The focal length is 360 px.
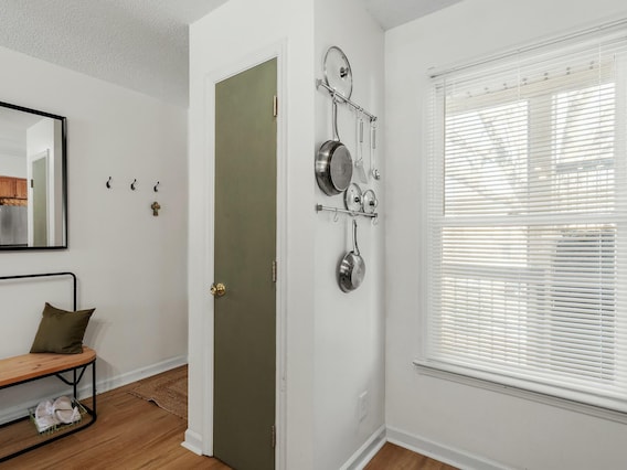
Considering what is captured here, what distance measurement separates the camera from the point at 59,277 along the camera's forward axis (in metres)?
2.55

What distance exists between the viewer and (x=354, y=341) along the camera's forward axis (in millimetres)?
1913

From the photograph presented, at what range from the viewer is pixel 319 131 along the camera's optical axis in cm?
163

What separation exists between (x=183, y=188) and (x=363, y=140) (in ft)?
6.80

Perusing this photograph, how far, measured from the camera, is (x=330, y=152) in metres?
1.62

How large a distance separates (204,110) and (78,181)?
134cm

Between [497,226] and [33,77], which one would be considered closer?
[497,226]

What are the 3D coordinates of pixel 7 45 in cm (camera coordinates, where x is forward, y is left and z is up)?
(227, 198, 123)

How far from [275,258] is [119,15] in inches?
65.1

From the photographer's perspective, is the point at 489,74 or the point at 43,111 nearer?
the point at 489,74

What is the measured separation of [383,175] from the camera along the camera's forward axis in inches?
86.4

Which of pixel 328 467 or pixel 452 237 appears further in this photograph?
pixel 452 237

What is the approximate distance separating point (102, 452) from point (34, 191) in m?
1.74

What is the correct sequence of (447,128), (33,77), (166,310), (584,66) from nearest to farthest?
(584,66) < (447,128) < (33,77) < (166,310)

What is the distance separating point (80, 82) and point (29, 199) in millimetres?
966

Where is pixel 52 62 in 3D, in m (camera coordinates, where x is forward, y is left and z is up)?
(2.50, 1.85, 1.23)

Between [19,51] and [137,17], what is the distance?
101 cm

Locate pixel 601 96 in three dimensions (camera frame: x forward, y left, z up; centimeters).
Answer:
(165, -127, 61)

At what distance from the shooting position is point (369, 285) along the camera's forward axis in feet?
6.75

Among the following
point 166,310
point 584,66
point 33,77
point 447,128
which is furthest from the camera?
point 166,310

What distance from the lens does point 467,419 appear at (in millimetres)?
1942

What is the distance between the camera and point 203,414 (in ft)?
6.62

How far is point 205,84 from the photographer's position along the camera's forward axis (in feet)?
6.66
